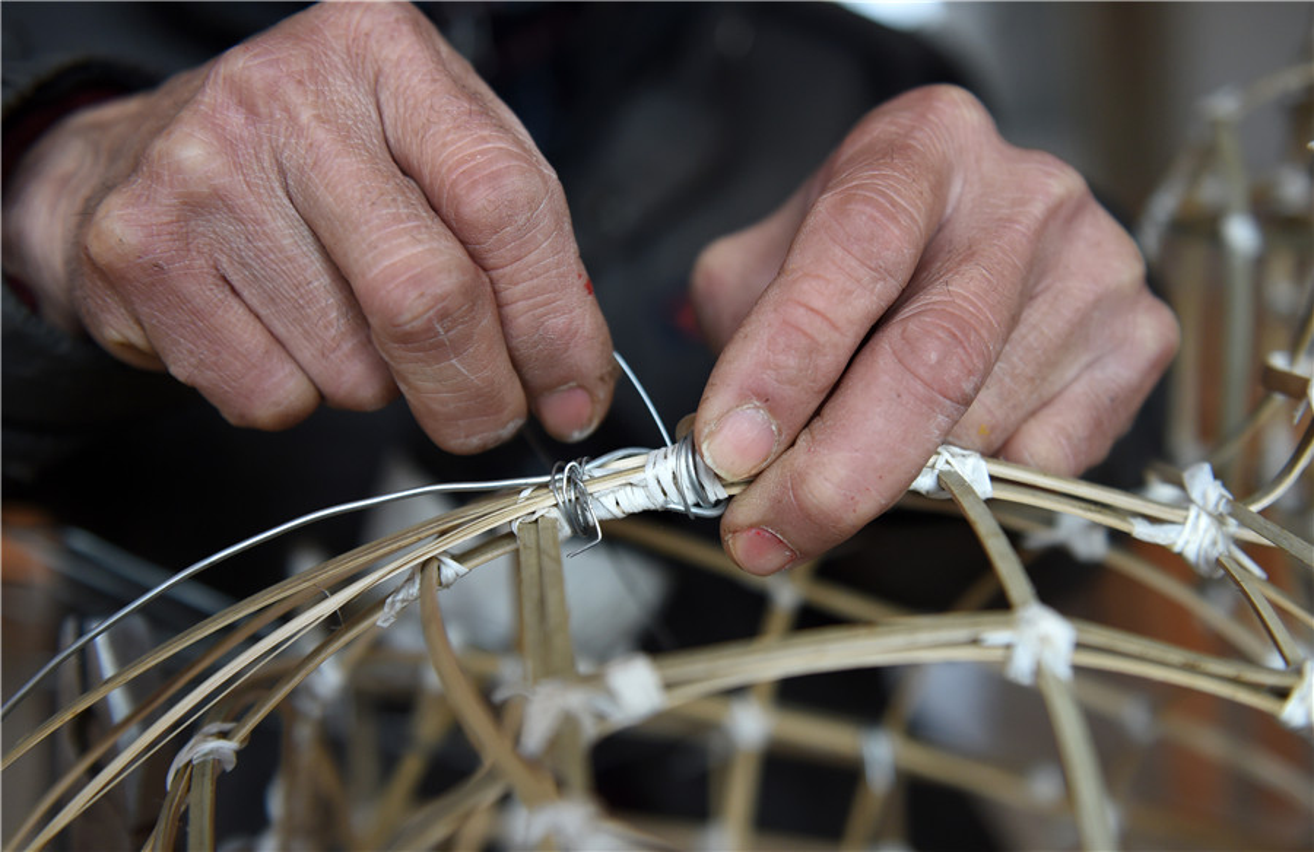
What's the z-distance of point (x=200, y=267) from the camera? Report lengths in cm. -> I'd say 21.4cm.
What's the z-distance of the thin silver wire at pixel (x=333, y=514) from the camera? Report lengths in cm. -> I'd say 20.1cm.
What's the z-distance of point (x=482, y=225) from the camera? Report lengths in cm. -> I'd say 20.1cm.
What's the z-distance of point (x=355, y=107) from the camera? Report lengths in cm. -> I'd say 20.7cm.
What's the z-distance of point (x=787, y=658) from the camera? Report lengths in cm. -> I'd say 16.4cm.
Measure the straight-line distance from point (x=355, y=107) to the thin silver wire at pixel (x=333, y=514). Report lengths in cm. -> Estimated: 7.9cm.
